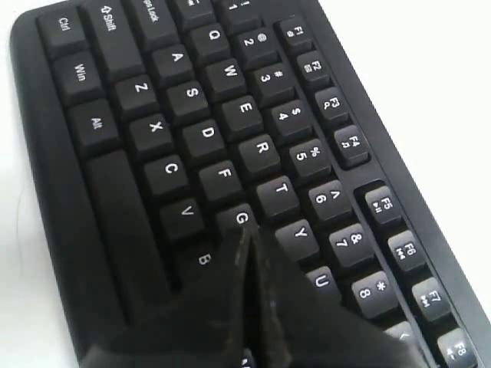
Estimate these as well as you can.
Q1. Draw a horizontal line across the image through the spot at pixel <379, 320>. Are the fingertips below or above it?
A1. above

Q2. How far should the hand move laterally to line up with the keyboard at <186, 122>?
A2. left by 2.5 cm

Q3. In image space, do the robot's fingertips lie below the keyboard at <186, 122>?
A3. yes

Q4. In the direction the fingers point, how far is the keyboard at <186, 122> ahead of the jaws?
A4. about 5.4 cm

